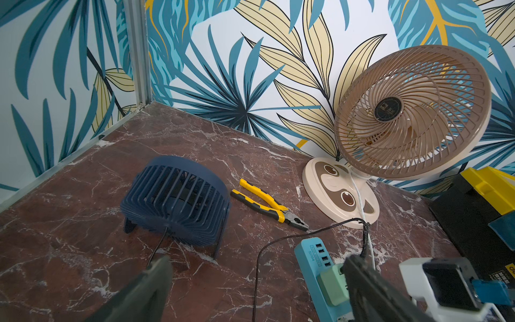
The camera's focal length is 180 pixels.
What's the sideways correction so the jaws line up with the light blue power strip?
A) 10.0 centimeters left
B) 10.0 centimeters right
B
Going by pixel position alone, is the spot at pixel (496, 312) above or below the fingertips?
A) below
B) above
A
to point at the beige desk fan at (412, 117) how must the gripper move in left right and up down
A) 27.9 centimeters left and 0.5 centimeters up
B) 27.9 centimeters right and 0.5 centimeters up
B
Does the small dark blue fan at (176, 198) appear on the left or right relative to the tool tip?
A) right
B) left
B
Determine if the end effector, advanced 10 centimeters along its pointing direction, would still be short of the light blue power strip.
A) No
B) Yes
B
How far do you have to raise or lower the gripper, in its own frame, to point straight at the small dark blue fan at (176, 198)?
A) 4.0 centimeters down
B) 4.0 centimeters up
A
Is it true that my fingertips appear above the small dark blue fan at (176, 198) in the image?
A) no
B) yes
A
